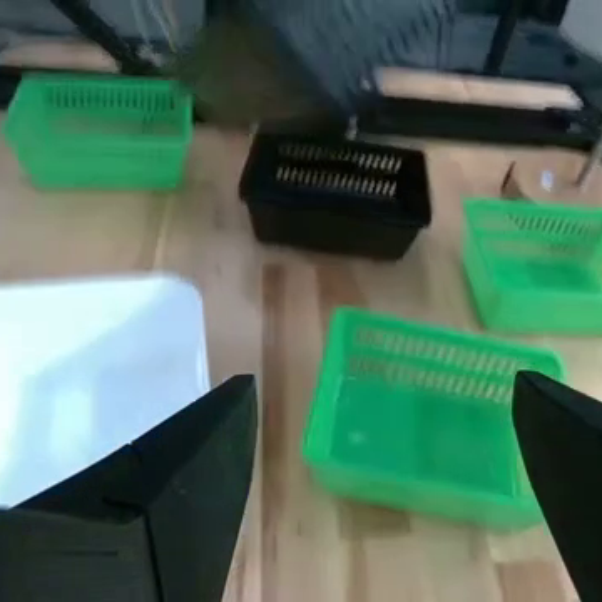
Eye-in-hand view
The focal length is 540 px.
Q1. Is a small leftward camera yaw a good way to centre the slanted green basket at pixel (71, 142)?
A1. yes

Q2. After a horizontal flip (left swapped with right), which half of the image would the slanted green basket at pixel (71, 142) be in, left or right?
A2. right

